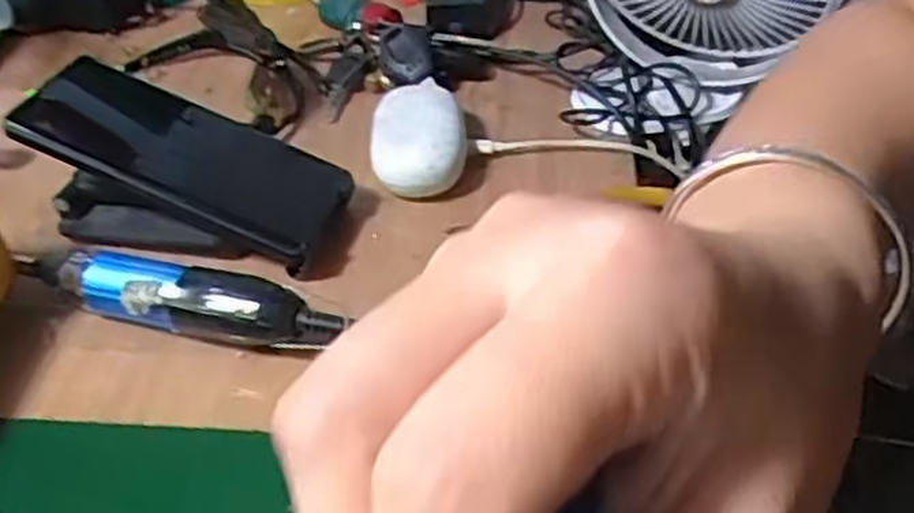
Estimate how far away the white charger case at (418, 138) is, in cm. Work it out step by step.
Opposite edges: (426, 78), (426, 198)
Physical span across the view ~ 7.3 cm
Span in pixels = 198 - 78 = 120 px
Focal length ~ 870 px
Distance = focal length * physical span / span in pixels = 870 * 7.3 / 120 = 52.9 cm
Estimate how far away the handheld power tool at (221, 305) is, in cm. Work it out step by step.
Opposite edges: (57, 277), (348, 327)
Physical span across the view ~ 14.1 cm
Span in pixels = sqrt((348 - 57)**2 + (327 - 277)**2) = 295 px
Distance = focal length * physical span / span in pixels = 870 * 14.1 / 295 = 41.6 cm
